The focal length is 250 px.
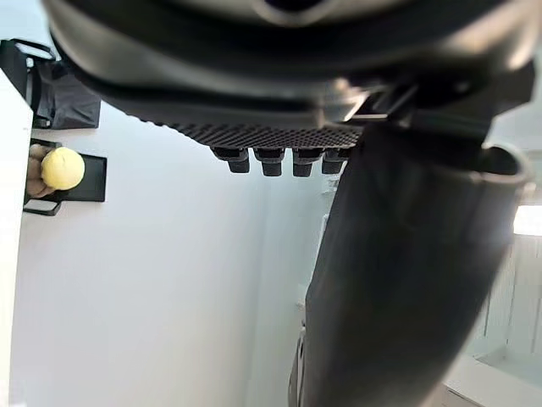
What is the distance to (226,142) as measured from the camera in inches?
3.05

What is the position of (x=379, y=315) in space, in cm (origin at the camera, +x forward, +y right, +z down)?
(4.7, 1.8, 1.8)

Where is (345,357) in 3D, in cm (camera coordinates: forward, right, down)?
(5.2, 1.2, 2.9)

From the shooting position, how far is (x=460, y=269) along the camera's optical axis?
0.138 feet

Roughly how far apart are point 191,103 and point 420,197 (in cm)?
4.2

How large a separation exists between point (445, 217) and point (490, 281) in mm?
14

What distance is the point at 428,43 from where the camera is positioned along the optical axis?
0.04 metres

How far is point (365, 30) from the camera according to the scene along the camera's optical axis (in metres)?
0.04

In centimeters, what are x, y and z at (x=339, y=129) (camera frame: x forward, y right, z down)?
(5.3, 1.2, -1.8)

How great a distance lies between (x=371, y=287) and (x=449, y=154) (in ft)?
0.09

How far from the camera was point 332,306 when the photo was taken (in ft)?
0.17

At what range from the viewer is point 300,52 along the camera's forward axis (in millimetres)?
37

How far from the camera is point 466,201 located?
0.04 meters

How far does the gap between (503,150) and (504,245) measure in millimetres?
15

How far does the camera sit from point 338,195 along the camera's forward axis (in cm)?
5.3

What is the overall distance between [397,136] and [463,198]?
0.58 inches

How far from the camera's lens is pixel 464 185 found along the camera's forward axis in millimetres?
39
